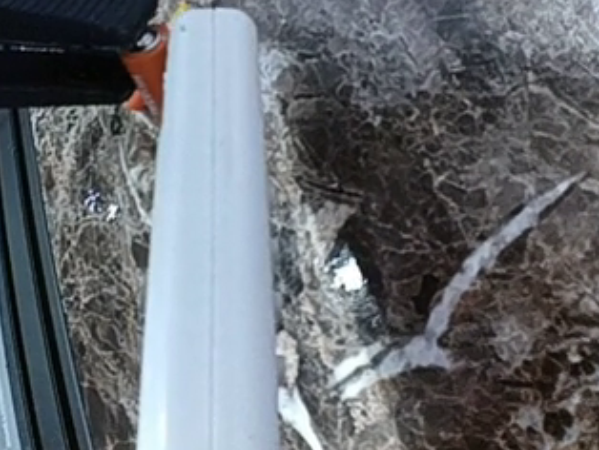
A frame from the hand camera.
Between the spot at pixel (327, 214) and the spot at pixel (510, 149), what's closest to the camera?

the spot at pixel (510, 149)

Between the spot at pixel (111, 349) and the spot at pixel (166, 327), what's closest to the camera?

the spot at pixel (166, 327)

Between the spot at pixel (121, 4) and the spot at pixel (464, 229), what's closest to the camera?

the spot at pixel (121, 4)

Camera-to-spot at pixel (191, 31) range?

10.6 cm

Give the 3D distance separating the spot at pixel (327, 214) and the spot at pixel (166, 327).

8.8 cm

